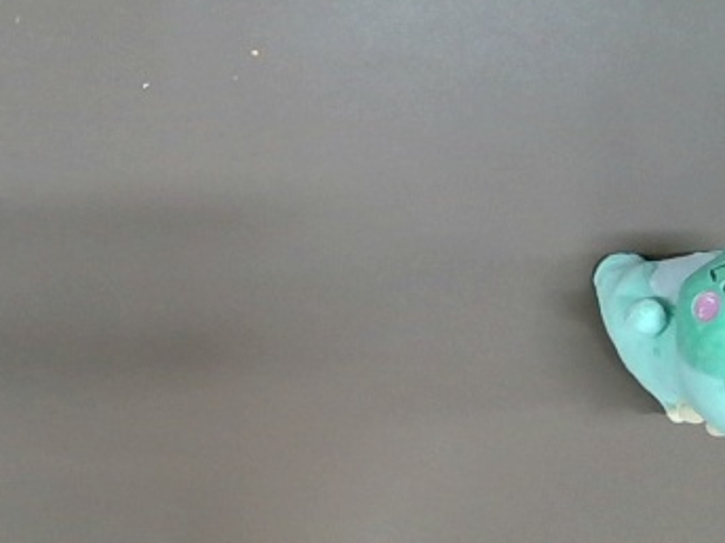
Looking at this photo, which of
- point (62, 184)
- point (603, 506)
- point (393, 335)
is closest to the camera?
point (62, 184)

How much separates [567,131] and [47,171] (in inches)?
14.67

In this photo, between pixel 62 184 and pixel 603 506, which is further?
pixel 603 506

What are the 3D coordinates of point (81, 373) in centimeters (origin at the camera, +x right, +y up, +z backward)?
(-21.5, -7.8, -60.8)

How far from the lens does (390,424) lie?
632mm

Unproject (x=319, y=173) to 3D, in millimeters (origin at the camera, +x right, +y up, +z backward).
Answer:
(-32, 70, -585)

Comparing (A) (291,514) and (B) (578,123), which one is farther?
(A) (291,514)

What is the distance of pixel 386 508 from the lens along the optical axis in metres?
0.648

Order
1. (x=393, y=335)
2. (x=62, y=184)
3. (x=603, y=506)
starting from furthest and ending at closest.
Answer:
(x=603, y=506) → (x=393, y=335) → (x=62, y=184)

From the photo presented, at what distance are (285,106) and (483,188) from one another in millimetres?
153

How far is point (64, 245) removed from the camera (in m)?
0.584

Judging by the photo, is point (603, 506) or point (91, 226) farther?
point (603, 506)

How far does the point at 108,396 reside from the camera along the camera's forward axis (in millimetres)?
613

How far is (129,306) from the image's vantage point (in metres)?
0.598

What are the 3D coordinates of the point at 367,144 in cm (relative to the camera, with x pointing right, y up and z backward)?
(0.3, 9.0, -58.2)

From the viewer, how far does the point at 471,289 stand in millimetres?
611

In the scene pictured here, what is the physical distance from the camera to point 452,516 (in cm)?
65.3

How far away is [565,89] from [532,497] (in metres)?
0.314

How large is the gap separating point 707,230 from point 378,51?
27.2 centimetres

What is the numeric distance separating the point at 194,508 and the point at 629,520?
345 millimetres

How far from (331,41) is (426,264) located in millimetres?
173

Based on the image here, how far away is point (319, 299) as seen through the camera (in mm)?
606

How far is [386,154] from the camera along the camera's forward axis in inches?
23.02
